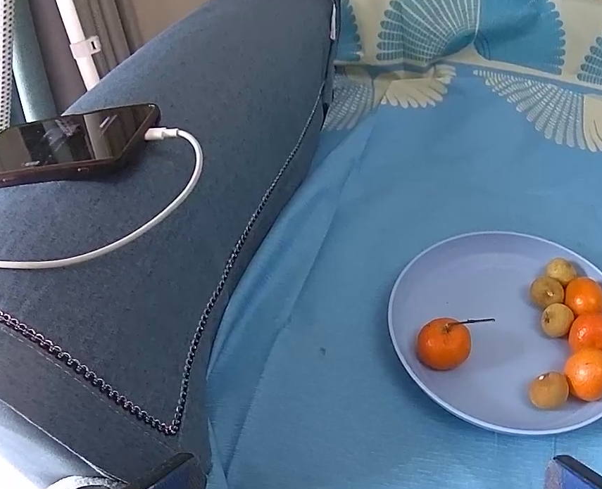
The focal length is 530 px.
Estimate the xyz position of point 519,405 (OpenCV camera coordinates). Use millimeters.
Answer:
(149, 108, 324)

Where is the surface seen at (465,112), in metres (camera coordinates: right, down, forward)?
(0.193, -0.166, 0.602)

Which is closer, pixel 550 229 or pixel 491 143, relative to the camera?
pixel 550 229

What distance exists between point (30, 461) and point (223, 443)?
136 millimetres

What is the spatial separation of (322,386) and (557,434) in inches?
6.69

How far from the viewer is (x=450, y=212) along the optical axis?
19.23 inches

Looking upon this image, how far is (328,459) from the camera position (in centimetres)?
32.3

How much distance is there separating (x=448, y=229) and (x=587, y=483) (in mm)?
384

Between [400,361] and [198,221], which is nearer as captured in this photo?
[400,361]

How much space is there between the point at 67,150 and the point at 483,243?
0.34 m

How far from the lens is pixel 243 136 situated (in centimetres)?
44.7

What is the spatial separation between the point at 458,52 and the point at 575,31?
6.49 inches

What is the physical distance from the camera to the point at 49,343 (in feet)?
0.83

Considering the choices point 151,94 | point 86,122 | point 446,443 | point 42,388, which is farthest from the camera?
point 151,94

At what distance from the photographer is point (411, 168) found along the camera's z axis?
0.54m

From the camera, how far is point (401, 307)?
1.262ft

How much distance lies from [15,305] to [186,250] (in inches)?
5.11

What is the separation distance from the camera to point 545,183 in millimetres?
505

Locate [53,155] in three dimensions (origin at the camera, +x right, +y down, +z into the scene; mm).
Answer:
(-174, -67, 337)

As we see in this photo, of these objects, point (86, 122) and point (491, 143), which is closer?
point (86, 122)

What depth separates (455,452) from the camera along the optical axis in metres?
0.31

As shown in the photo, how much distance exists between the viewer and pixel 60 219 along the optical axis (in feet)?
1.00

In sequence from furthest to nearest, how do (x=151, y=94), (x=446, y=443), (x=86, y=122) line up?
(x=151, y=94), (x=86, y=122), (x=446, y=443)
